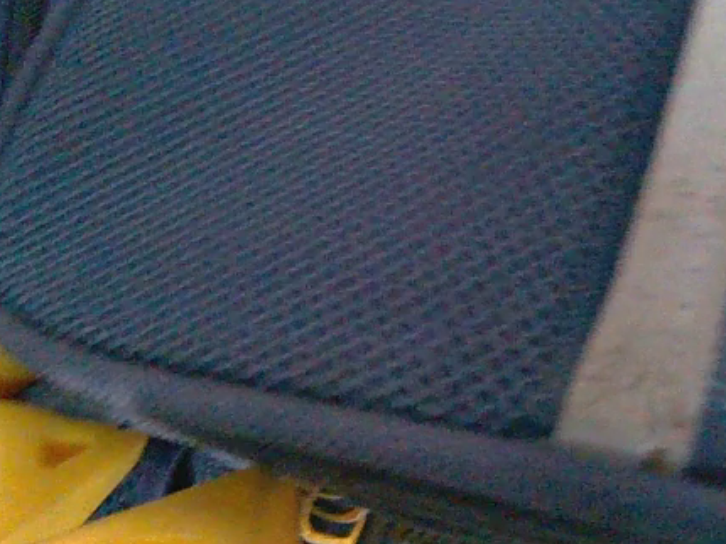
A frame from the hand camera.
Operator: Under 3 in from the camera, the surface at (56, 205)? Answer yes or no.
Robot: No
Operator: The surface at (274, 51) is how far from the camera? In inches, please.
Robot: 4.1 in
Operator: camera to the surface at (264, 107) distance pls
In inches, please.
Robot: 3.9 in
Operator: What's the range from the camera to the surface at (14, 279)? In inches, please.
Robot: 3.8 in
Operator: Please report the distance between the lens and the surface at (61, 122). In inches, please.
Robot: 4.2 in
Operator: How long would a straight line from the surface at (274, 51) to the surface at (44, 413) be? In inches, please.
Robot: 2.5 in
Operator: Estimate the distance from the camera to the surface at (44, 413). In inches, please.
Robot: 3.8 in
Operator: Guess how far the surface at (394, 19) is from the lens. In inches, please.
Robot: 4.0 in
